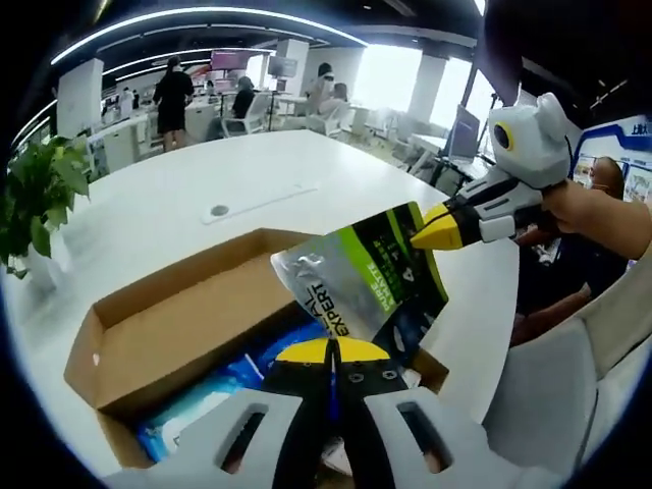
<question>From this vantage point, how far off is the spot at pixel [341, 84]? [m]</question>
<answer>2.30 metres.</answer>
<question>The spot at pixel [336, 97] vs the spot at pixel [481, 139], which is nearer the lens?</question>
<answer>The spot at pixel [481, 139].</answer>
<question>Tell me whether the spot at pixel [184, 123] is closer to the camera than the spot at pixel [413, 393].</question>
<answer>No.</answer>
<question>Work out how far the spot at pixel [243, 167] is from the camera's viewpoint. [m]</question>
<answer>0.58 metres.</answer>
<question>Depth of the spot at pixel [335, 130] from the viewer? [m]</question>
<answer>2.86 metres.</answer>
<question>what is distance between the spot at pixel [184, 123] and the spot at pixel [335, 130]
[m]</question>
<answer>2.12 metres.</answer>
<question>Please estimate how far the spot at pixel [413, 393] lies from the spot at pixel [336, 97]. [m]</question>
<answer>3.10 metres.</answer>
